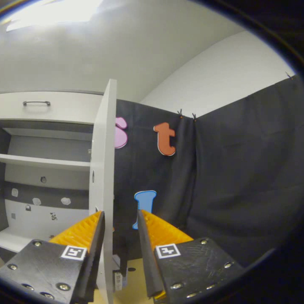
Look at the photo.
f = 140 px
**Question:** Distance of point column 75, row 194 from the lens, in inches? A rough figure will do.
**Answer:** 22 inches.

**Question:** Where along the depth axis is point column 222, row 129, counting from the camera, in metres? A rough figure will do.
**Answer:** 0.94 metres.

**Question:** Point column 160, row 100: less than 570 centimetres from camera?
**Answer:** Yep.

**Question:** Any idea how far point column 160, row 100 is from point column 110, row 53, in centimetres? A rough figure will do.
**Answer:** 137 centimetres.

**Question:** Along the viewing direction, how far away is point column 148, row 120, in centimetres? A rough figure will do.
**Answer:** 99 centimetres.

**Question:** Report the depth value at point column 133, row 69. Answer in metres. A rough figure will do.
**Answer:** 2.14 metres.

